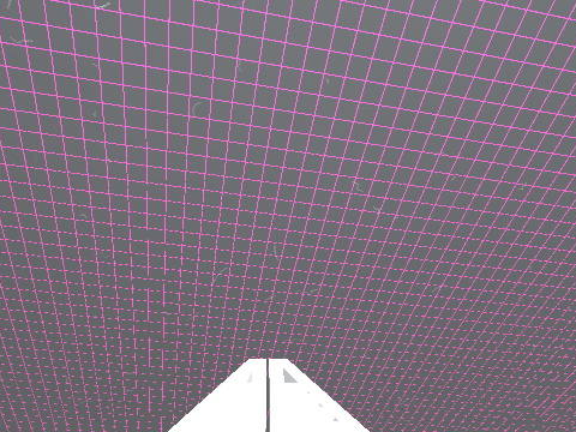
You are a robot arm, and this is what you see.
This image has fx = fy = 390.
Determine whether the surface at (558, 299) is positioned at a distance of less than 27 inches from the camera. yes
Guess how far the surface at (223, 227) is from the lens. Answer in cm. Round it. 27 centimetres
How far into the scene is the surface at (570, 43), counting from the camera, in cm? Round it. 22 centimetres
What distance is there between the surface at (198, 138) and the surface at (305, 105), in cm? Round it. 7 centimetres
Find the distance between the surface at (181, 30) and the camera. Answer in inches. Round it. 8 inches
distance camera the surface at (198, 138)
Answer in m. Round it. 0.23 metres
